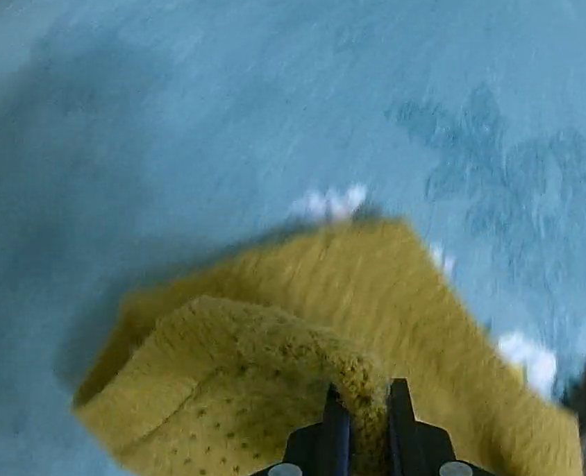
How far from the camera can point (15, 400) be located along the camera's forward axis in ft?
0.388

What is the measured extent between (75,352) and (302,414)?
7.9 cm

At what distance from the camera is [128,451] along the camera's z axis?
0.107 metres

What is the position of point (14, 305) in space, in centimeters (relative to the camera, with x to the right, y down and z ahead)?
(-9.5, 1.8, 11.9)

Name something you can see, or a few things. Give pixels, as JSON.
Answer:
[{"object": "yellow knit sweater", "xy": [294, 361]}, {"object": "teal floral bedspread", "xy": [225, 48]}]

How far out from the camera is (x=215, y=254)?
13.5 centimetres

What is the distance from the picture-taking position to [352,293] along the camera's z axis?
13.3 centimetres

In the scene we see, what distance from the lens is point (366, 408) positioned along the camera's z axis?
9.5 cm

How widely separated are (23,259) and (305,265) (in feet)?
0.312

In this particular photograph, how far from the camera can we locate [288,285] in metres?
0.130

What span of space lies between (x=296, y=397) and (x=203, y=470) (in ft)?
0.115

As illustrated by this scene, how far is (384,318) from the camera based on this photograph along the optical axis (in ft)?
0.438

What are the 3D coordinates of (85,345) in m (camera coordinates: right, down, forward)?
(-0.070, 0.032, 0.126)

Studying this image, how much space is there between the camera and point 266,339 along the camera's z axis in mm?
106
